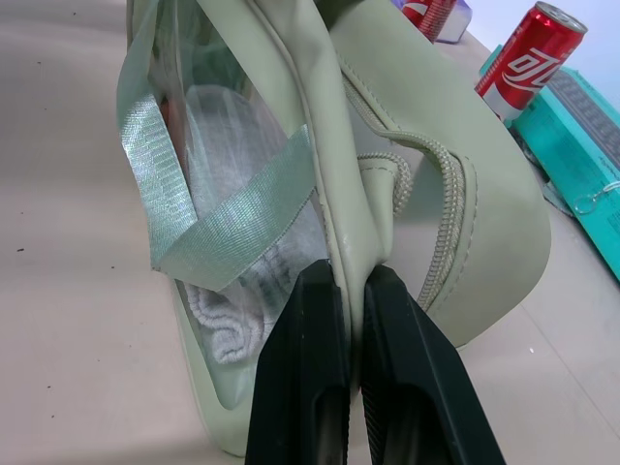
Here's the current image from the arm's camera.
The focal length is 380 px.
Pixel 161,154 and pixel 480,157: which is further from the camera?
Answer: Pixel 161,154 is the farther one.
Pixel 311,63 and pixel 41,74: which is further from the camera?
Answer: Pixel 41,74 is the farther one.
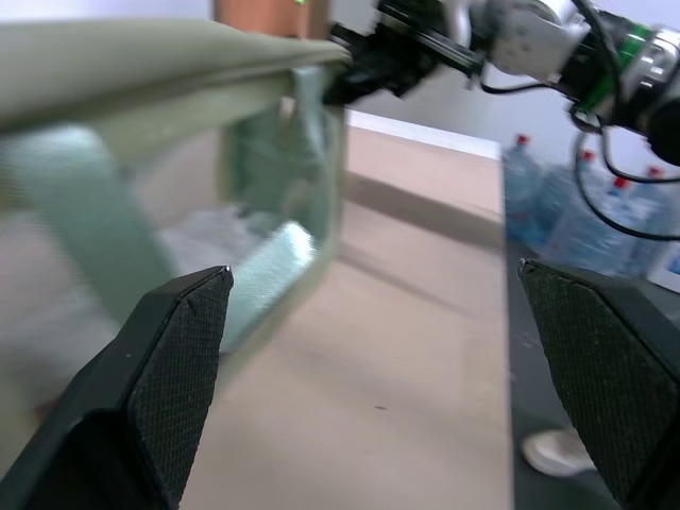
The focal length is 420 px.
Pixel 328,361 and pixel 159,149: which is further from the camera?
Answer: Pixel 328,361 is the farther one.
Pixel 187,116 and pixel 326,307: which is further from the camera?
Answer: Pixel 326,307 is the farther one.
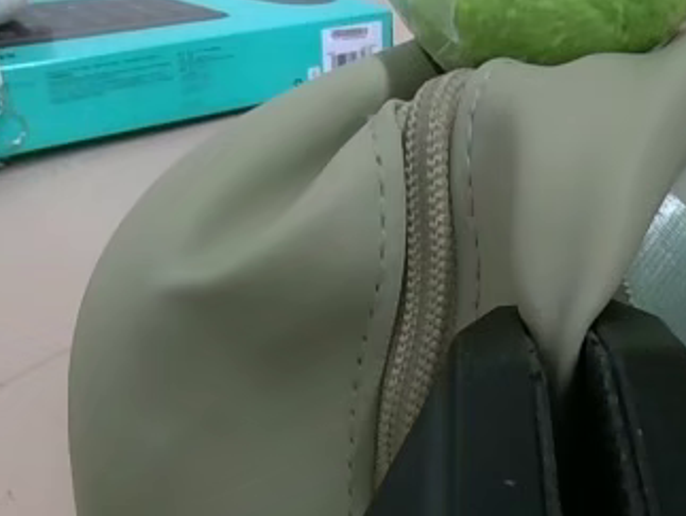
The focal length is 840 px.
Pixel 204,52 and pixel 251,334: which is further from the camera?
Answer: Pixel 204,52 is the farther one.
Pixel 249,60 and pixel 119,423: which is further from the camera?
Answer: Pixel 249,60 is the farther one.
